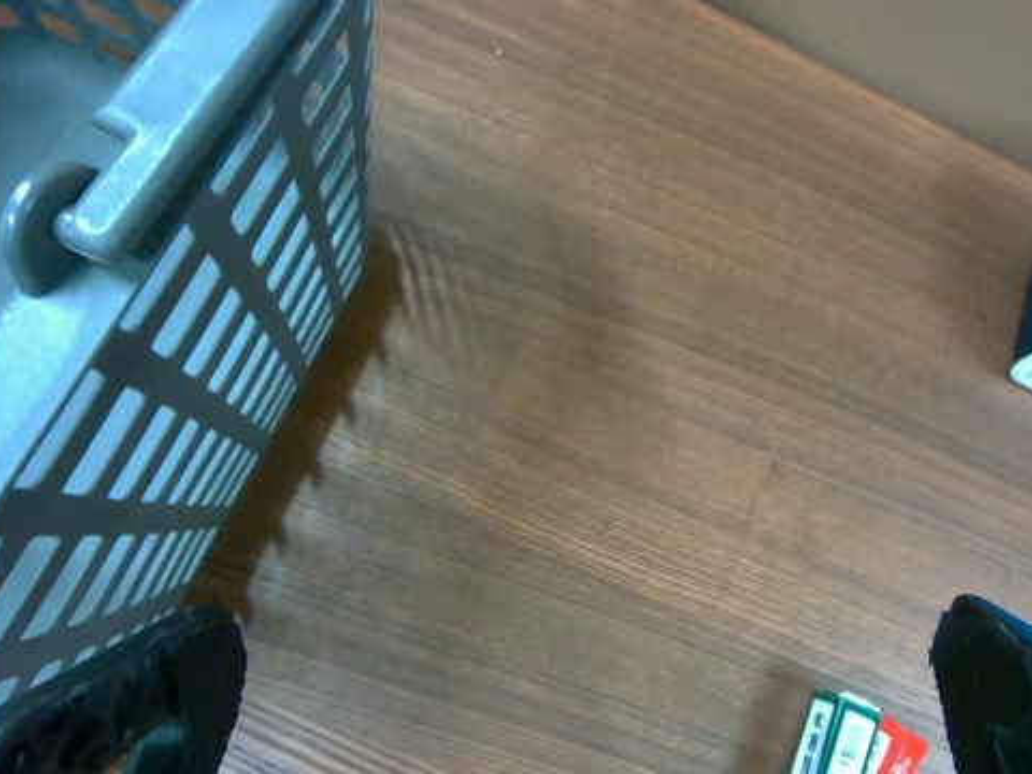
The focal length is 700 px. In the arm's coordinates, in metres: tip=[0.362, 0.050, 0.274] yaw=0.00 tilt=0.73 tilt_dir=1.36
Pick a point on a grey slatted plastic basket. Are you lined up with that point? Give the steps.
Grey slatted plastic basket: pixel (153, 179)
Where the gripper would land if lowered vertically: (488, 585)
Offset right in the image ≈ -0.072 m
Offset up in the image ≈ 0.073 m
Image right, in the arm's axes = (cos(yaw), sin(yaw)) = (cos(0.00), sin(0.00)) = (1.000, 0.000)
Image up, in the arm's axes = (-sin(yaw), cos(yaw)) = (0.000, 1.000)
Move = offset right * image right + offset up * image up = -0.072 * (1.000, 0.000) + 0.073 * (0.000, 1.000) = (-0.072, 0.073) m
Goal = tip + move = (0.362, 0.050) + (-0.072, 0.073) = (0.290, 0.123) m
Distance to move = sqrt((-0.072)^2 + 0.073^2) = 0.103 m
Lined up (within 0.02 m)? 0.103 >= 0.02, so no
